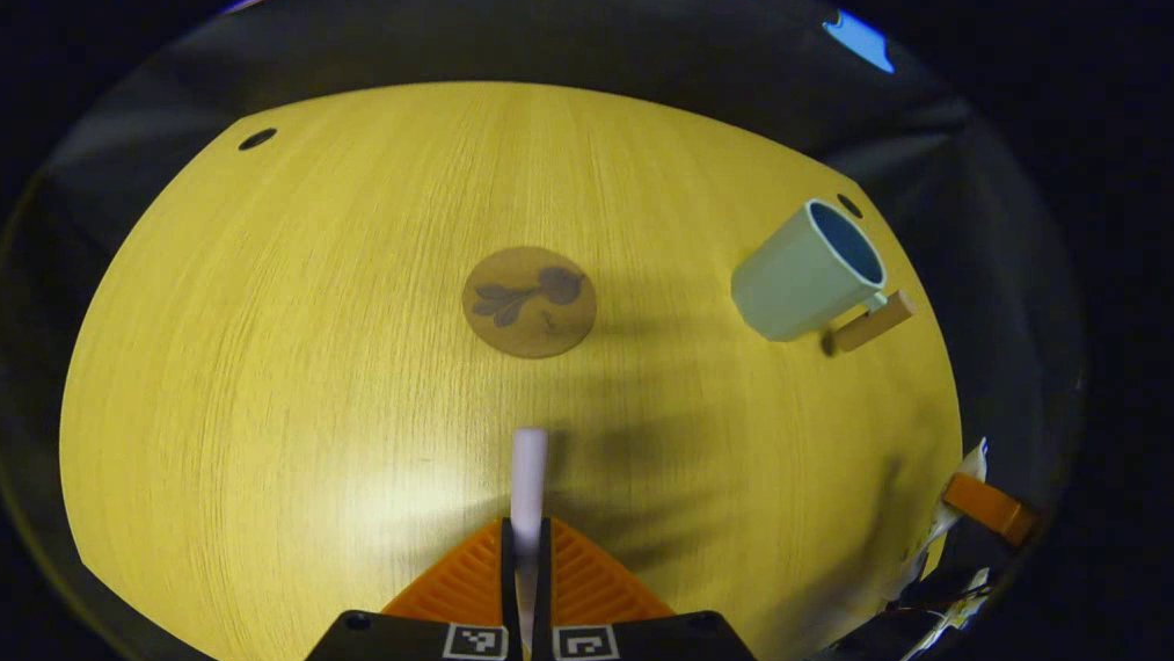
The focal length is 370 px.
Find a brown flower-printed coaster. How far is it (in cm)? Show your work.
Position in the image: (529, 302)
Opposite edges: (462, 302), (595, 302)
Apparent span = 595 - 462 = 133 px
Real span: about 7.6 cm
Distance from the camera = focal length * real span / apparent span = 370 * 7.6 / 133 = 21.1 cm
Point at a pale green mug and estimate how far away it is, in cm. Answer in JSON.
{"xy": [804, 277], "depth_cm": 16.4}
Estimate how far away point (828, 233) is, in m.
0.166
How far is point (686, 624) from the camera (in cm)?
6.6
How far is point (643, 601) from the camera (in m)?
0.085
